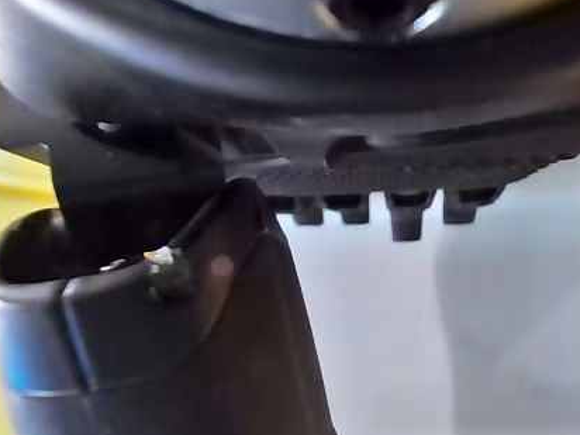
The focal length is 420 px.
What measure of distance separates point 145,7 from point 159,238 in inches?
1.28

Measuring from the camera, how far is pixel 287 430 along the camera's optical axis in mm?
65

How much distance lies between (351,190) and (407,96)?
3.7cm

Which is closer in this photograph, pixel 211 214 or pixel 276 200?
pixel 211 214

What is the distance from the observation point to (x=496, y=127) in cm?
6.5

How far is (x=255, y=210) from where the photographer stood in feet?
0.233

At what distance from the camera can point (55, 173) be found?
0.067 m

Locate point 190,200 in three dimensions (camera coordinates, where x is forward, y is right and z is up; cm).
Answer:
(7.1, -1.6, 0.2)

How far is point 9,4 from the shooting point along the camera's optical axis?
6.1cm

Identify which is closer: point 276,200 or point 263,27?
point 263,27

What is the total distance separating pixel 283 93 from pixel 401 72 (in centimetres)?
1.8

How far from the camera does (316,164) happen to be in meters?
0.084

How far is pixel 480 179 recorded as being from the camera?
8.2 centimetres

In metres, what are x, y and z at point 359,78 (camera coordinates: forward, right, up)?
(0.064, 0.010, 0.020)

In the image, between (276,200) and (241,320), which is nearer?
(241,320)

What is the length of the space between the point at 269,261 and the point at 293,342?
0.047ft

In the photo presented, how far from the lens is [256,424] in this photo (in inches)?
2.38

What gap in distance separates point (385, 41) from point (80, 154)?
0.050m

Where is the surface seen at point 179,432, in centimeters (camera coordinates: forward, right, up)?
(5.5, -1.4, -2.8)

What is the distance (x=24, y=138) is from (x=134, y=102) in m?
0.017

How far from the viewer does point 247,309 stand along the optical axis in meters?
0.062
